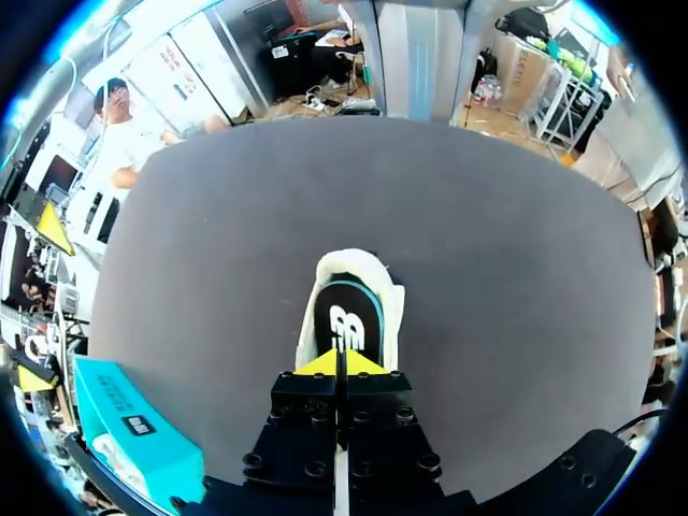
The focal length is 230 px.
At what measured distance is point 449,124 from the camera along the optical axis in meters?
0.621

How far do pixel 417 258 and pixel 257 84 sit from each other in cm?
181.4

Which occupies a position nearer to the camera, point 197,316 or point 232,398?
point 232,398

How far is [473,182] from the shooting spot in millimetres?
283

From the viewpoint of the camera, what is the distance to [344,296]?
0.170 m

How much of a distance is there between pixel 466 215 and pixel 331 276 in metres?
0.213

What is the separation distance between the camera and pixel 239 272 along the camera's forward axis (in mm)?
307

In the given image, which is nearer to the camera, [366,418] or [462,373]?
[366,418]

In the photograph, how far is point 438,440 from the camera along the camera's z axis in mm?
193

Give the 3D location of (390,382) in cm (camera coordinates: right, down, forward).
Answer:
(1.8, 4.5, 7.6)

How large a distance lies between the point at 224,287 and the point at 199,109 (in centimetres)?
188.3

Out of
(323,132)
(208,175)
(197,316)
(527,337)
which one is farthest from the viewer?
(208,175)

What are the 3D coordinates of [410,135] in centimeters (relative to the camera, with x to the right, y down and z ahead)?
(11.4, -21.4, 32.8)

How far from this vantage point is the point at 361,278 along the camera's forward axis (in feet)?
0.538

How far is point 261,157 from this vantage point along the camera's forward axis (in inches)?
14.71

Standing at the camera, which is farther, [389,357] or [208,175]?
[208,175]

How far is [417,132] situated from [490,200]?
168 millimetres

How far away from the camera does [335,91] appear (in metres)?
1.529

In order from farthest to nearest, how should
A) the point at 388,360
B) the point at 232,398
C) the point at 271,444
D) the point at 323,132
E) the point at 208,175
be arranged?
the point at 208,175
the point at 323,132
the point at 232,398
the point at 388,360
the point at 271,444

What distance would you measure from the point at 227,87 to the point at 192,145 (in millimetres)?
1367

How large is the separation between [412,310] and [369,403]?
196mm

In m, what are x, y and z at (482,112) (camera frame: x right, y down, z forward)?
(1.109, -1.196, 1.248)

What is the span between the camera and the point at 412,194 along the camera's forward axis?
29.4 centimetres
